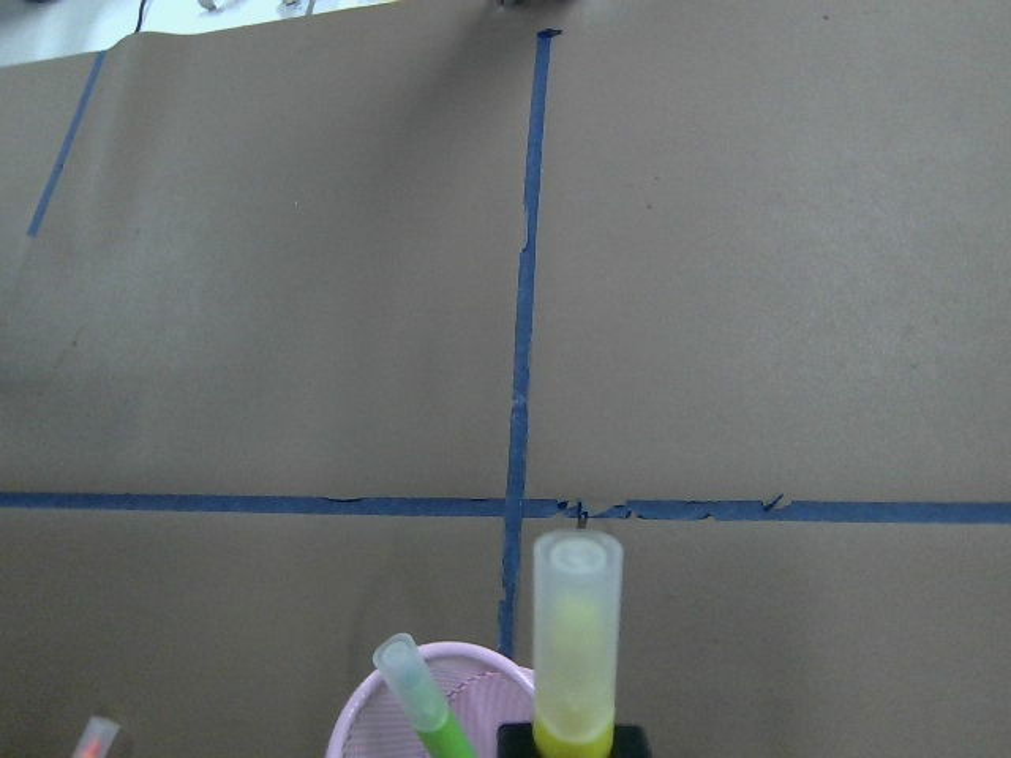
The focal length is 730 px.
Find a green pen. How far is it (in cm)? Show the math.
Pixel: (398, 659)
Opposite edges: (405, 713), (441, 693)
Size in the image = √((441 − 405)² + (713 − 693)²) = 41 px
True size ≈ 1.4 cm
Depth = focal length × true size ÷ size in the image = 730 × 1.4 ÷ 41 = 24.9 cm
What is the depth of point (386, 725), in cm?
28.6
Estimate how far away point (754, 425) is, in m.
0.374
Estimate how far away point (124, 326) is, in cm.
50.6
